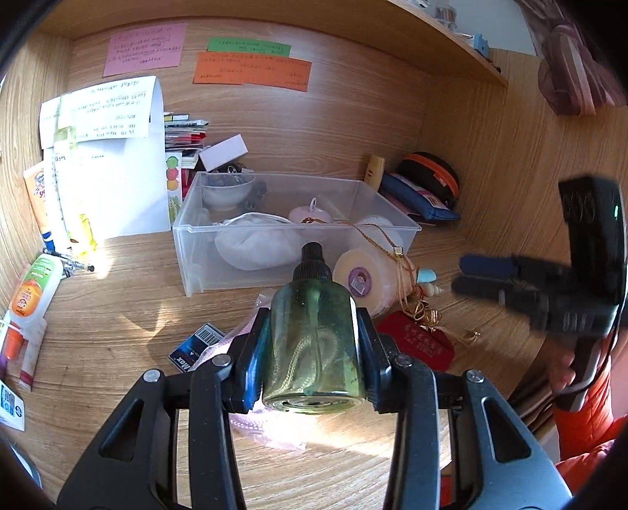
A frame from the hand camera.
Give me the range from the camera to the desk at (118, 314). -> roughly 6.7 in
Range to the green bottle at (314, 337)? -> roughly 3.4 in
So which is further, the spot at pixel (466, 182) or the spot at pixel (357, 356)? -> the spot at pixel (466, 182)
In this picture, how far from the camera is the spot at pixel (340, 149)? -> roughly 19.0 in
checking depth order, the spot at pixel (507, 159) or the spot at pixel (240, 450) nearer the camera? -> the spot at pixel (240, 450)
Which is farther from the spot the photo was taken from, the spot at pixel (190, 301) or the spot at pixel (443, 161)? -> the spot at pixel (443, 161)
